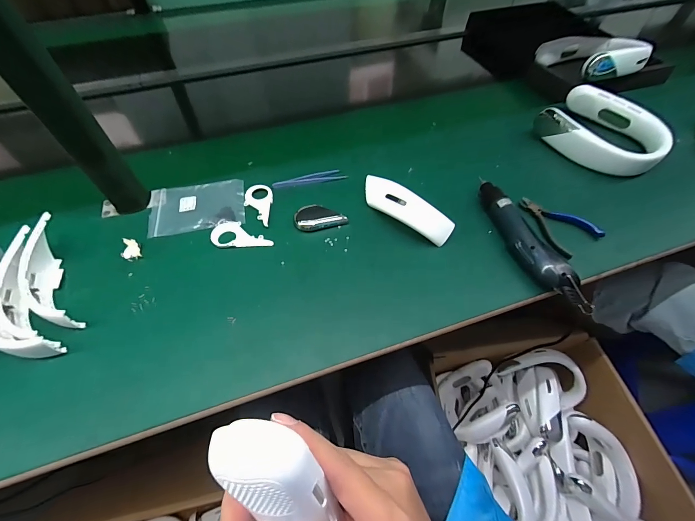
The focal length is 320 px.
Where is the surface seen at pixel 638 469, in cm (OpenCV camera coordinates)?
(76.7, 55.1, 83.7)

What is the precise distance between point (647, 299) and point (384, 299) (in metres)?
0.677

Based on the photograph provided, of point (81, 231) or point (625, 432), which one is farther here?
point (625, 432)

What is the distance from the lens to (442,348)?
2.838 feet

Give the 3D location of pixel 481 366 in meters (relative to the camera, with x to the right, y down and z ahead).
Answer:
(0.410, 0.322, 0.969)

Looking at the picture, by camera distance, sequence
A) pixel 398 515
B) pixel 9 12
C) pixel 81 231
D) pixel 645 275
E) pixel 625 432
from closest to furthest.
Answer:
pixel 398 515
pixel 9 12
pixel 81 231
pixel 645 275
pixel 625 432

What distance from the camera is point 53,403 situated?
0.374 meters

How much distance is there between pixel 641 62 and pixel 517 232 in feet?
1.925

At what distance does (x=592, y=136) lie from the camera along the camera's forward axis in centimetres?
55.3

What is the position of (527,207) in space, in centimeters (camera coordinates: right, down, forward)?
(29.6, -8.7, 52.3)

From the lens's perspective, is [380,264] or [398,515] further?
[380,264]

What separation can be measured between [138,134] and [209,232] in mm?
1977

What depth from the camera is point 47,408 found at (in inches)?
14.60

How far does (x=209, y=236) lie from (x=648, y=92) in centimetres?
105.5

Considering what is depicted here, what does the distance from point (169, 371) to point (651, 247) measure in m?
0.731

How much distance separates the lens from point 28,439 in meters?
0.356

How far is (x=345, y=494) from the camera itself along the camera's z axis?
0.564ft

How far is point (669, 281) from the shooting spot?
680 mm

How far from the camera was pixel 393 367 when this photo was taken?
1.715 feet

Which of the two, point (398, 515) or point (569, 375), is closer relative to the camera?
point (398, 515)

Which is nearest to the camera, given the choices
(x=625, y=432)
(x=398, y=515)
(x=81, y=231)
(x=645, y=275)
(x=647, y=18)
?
(x=398, y=515)

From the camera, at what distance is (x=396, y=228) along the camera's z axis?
0.505 meters

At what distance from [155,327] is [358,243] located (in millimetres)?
302
